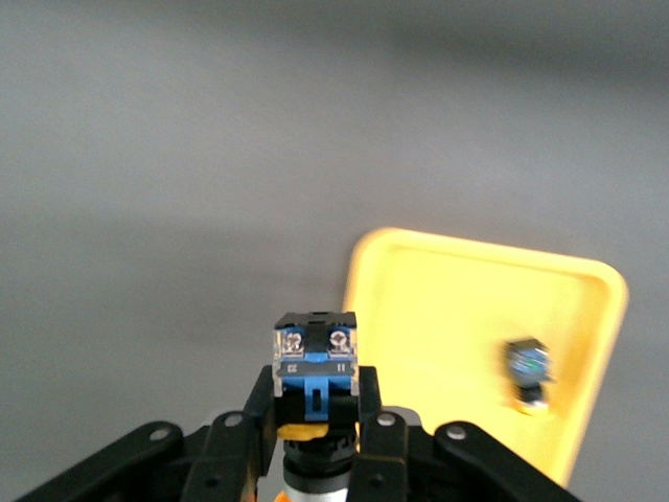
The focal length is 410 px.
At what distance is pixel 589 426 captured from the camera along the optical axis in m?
0.452

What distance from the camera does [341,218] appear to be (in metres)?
0.415

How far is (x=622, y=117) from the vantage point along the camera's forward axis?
1.242 feet

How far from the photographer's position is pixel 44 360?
47.4 cm

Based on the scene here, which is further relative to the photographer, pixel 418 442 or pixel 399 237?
pixel 399 237

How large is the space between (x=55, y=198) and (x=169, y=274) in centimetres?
14.5

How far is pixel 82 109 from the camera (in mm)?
406

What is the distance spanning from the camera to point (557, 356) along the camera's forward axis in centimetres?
43.4

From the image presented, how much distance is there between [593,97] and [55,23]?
520 millimetres

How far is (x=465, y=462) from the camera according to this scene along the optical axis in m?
0.098

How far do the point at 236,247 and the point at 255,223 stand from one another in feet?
0.111

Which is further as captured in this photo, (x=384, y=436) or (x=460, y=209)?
(x=460, y=209)

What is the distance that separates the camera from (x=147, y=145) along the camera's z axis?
411 millimetres

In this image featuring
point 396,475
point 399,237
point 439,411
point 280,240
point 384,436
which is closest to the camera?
point 396,475

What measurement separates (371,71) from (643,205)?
297 millimetres

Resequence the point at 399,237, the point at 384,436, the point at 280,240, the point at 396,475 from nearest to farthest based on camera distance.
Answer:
the point at 396,475 < the point at 384,436 < the point at 399,237 < the point at 280,240

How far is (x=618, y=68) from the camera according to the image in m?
0.370

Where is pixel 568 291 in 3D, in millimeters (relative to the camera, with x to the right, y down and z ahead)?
(239, 40, 417)

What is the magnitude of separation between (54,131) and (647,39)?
57.8 cm

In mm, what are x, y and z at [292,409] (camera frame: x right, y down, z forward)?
(-15, 53, 136)

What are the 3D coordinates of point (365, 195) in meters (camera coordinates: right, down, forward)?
(0.028, -0.058, 0.409)

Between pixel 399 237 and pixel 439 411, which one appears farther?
pixel 439 411

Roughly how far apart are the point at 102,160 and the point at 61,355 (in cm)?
23.7
